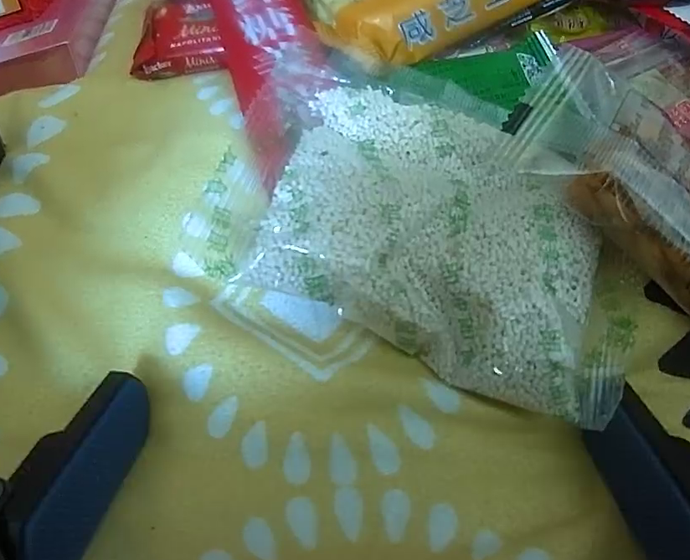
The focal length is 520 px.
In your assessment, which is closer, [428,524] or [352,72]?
[428,524]

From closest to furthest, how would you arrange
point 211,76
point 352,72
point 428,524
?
point 428,524
point 352,72
point 211,76

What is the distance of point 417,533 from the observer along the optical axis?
8.3 cm

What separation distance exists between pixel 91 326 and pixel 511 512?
97 mm

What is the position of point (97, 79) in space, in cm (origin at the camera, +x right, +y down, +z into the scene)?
(-9.4, -7.4, 16.7)

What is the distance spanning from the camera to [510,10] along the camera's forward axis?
144mm

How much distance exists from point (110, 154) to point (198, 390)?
8.5 centimetres

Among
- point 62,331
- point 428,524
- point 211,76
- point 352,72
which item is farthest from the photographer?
point 211,76

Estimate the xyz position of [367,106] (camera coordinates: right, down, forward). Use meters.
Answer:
(0.006, -0.046, 0.130)

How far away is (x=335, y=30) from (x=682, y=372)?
0.136 metres

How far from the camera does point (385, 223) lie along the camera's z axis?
0.355ft

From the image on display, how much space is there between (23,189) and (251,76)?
81mm

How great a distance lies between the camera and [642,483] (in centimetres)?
7.5

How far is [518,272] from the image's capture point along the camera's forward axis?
0.332ft

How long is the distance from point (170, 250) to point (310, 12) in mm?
96

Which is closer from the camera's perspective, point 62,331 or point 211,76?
point 62,331

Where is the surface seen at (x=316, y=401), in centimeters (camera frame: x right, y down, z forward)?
(-0.5, 2.4, 9.8)

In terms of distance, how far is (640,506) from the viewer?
7.4 cm

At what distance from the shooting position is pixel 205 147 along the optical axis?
14.0 cm

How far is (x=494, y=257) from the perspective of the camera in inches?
4.06

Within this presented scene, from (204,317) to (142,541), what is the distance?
5.0 centimetres

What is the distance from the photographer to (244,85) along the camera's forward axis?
144mm
